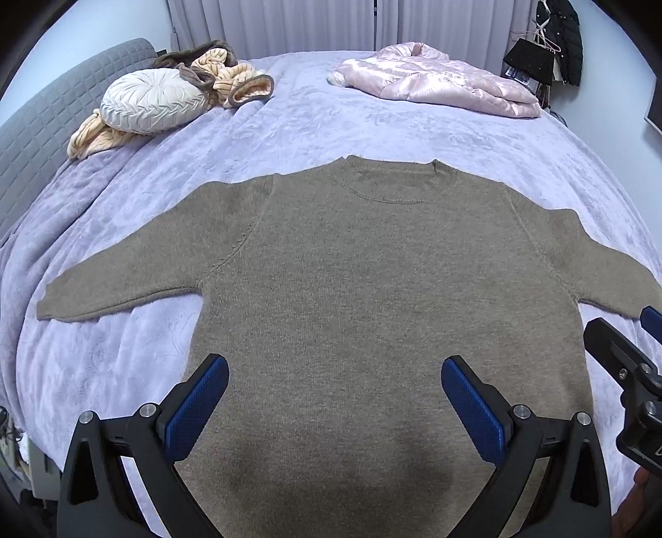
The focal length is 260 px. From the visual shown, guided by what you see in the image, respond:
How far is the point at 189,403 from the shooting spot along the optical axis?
0.234 feet

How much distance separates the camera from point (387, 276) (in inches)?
9.31

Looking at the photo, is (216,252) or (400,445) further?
(216,252)

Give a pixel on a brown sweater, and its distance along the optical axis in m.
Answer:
(352, 290), 0.232 m

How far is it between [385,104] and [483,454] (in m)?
0.633

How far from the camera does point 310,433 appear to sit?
0.543 feet

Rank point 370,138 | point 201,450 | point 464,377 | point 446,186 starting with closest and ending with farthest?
point 464,377 → point 201,450 → point 446,186 → point 370,138

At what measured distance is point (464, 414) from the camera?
0.081m

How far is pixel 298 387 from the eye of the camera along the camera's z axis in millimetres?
187

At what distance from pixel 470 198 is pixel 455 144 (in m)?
0.155

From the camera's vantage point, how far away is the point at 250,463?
0.152 meters

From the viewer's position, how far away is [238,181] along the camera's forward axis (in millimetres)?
337

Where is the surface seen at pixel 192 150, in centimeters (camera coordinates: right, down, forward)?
(-29.7, -28.0, 43.4)

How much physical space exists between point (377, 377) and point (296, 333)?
0.077 m

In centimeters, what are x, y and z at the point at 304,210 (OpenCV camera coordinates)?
(-3.2, -8.4, 29.2)

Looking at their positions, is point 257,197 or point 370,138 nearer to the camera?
point 257,197

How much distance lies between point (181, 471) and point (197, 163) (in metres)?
0.467

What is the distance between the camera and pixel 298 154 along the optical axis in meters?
0.363
